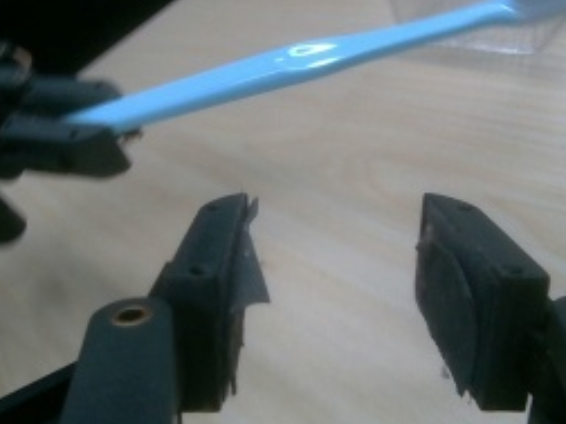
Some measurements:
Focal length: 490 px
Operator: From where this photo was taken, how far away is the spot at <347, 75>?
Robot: 33.2 cm.
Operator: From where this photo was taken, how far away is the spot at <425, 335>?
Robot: 19.4 cm.
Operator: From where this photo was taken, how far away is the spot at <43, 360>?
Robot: 25.6 cm.
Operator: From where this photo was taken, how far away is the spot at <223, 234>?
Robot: 8.2 cm.
